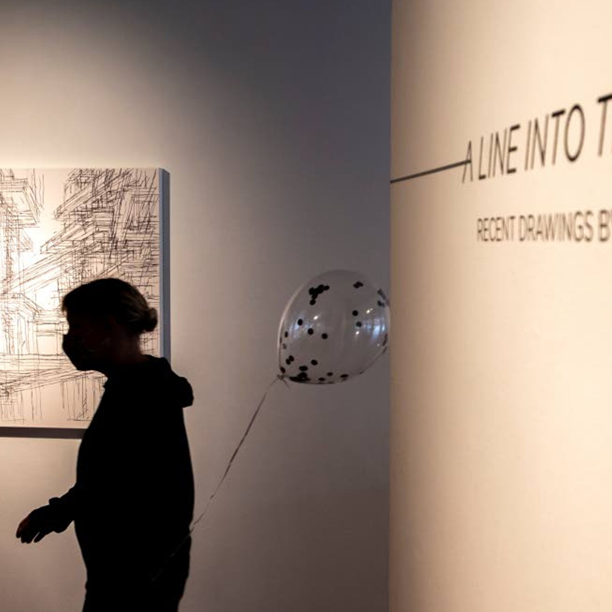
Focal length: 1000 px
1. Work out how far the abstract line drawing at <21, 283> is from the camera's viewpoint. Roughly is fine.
It's roughly 290 centimeters from the lens.
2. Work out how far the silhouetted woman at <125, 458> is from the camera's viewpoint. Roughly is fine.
It's roughly 221 centimeters from the lens.
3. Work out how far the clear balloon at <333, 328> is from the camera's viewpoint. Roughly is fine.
It's roughly 228 centimeters from the lens.
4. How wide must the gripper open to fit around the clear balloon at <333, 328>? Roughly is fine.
Close to 24 centimeters.
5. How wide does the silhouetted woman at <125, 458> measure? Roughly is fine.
roughly 41 centimeters
